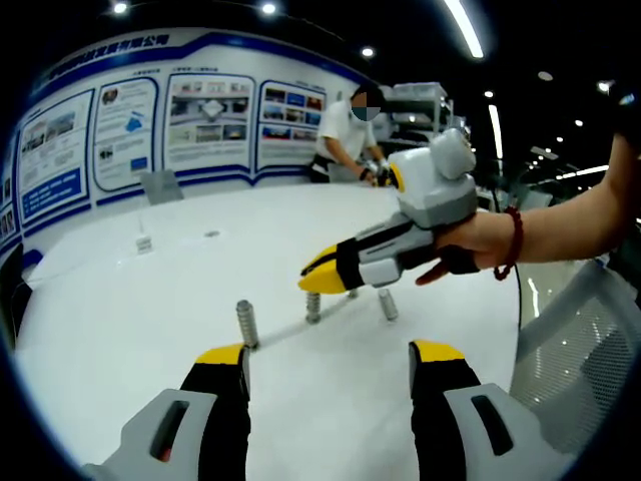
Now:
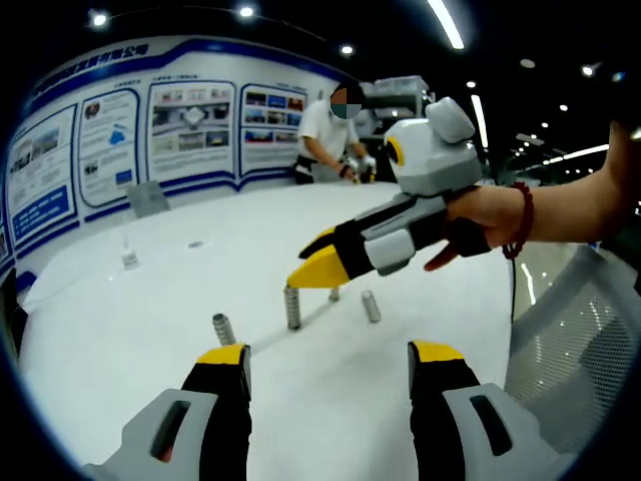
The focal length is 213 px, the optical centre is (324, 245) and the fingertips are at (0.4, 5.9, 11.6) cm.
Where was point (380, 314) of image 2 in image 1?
[397, 312]
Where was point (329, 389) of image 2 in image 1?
[336, 384]
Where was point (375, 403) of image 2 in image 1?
[381, 398]
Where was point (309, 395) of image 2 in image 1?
[316, 390]
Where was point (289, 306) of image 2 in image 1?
[309, 298]
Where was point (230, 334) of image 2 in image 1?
[252, 322]
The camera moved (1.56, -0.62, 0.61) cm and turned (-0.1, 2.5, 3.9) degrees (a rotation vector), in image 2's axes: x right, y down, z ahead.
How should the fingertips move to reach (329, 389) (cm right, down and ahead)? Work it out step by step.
In image 1: (336, 384)
Lens distortion: too large to triangulate
Depth ≈ 15.9 cm
Right of the camera ≈ 0.4 cm
Down from the camera ≈ 12.8 cm
From the fingertips = (right, down, depth) − fingertips = (0.4, 12.8, 15.9) − (0.4, 5.9, 11.6) = (0.0, 6.9, 4.3) cm
Between the fingers? no
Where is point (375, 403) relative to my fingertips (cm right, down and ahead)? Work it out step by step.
In image 1: (381, 398)
Lens distortion: too large to triangulate
Depth ≈ 14.3 cm
Right of the camera ≈ 4.3 cm
Down from the camera ≈ 13.6 cm
From the fingertips = (right, down, depth) − fingertips = (4.3, 13.6, 14.3) − (0.4, 5.9, 11.6) = (3.9, 7.7, 2.7) cm
Between the fingers? no
